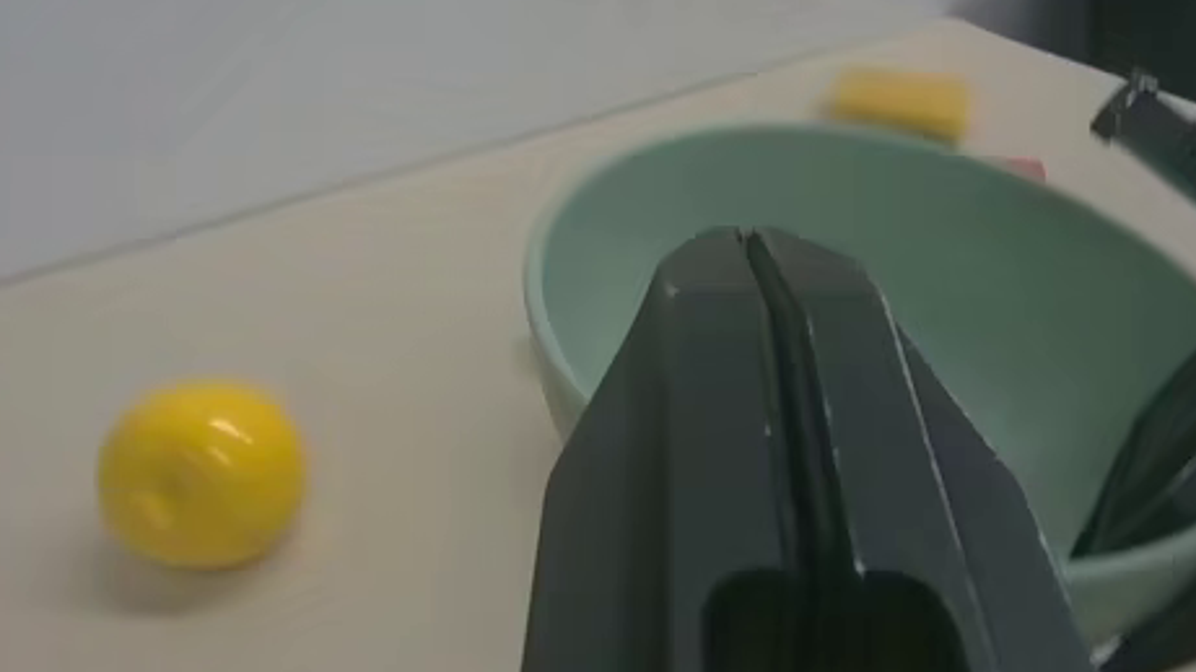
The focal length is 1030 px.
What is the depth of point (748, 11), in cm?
78.5
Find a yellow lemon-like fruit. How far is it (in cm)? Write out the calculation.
Location: (203, 473)
Endpoints: (97, 474), (304, 474)
Size in the image = 304 - 97 = 207 px
True size ≈ 6.8 cm
Depth = focal length · true size / size in the image = 1030 · 6.8 / 207 = 33.8 cm
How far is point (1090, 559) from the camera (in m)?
0.154
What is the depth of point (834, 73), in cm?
80.4
